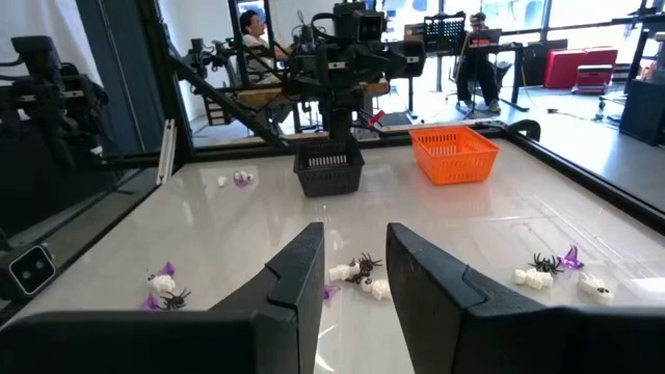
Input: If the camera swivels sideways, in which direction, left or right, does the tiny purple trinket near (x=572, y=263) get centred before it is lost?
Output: right
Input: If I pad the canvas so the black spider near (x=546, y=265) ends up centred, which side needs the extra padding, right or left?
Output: right
